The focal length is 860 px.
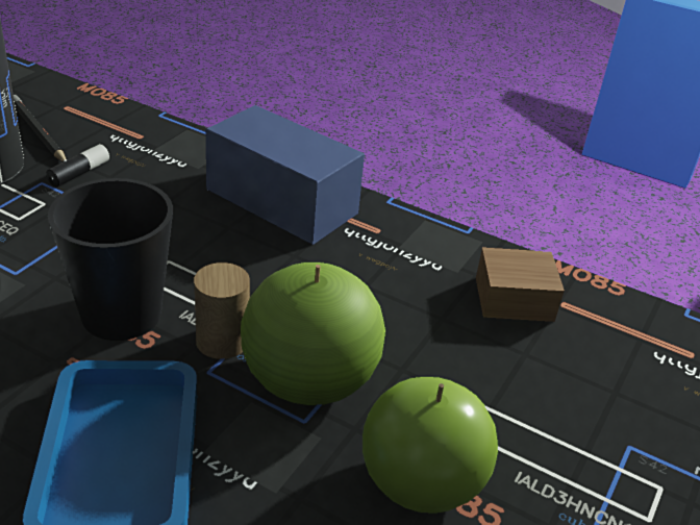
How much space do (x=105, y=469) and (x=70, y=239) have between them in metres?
0.123

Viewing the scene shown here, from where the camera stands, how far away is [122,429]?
452mm

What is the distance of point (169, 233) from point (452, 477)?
209mm

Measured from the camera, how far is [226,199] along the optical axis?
63.8 cm

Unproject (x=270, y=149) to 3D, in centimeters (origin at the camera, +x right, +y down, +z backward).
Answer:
(-5.6, -7.9, -60.0)

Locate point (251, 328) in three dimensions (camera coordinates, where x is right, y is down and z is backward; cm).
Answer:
(-5.2, 3.5, -45.2)

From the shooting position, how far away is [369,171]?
7.363ft

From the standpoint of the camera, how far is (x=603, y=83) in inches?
89.32

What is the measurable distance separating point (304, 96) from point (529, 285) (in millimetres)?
2087

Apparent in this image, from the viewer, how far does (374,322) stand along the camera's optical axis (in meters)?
0.456

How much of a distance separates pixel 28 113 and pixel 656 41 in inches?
71.54

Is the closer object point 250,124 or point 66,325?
point 66,325

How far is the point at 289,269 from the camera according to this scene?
467 mm

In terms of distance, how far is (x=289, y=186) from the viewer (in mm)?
590

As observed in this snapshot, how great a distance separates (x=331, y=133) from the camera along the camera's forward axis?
2387mm

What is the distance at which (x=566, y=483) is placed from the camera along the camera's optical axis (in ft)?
1.492

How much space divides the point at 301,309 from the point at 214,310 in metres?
0.067

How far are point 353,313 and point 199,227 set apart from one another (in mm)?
201

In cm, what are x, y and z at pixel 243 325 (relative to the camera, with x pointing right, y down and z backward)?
(-5.8, 3.4, -46.3)
